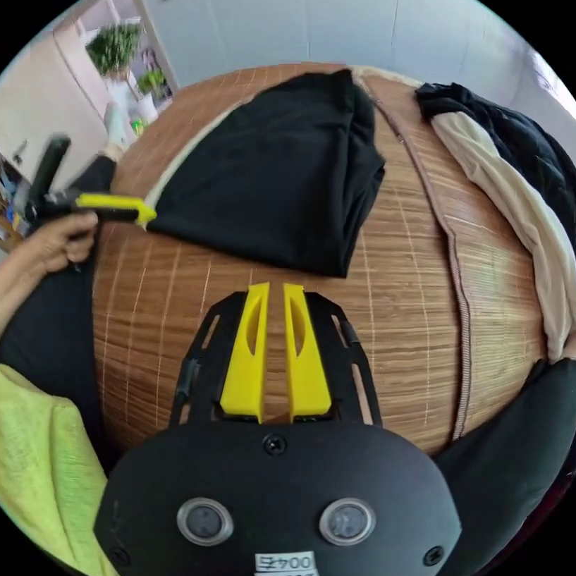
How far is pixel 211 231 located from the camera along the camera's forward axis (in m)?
0.255

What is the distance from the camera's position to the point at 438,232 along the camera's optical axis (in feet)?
0.762

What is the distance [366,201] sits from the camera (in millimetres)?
249

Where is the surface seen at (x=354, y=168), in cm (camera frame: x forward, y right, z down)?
(25.4, 10.0, -17.6)

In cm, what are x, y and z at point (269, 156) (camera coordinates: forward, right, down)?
(28.7, -2.8, -21.8)

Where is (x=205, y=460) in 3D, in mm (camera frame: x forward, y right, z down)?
(37, -22, 46)

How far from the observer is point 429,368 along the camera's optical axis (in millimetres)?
179

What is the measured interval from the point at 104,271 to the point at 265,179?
0.344 metres

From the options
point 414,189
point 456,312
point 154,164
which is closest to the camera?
point 456,312

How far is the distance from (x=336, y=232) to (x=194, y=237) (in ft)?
0.633

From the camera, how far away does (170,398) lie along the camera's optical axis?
0.654 feet

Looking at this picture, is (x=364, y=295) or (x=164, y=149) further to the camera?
(x=164, y=149)

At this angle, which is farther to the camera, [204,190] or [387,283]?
[204,190]

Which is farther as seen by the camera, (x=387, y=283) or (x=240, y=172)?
(x=240, y=172)

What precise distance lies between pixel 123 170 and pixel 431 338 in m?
0.787

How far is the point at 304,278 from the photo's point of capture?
230mm

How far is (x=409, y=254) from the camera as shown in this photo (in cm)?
22.7

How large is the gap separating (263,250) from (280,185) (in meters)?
0.110

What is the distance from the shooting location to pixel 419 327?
195mm

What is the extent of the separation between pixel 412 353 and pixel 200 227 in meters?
0.316

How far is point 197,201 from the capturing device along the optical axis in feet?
0.894

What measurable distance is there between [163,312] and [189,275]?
63mm

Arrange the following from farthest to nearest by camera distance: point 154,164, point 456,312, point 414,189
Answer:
point 154,164 > point 414,189 > point 456,312
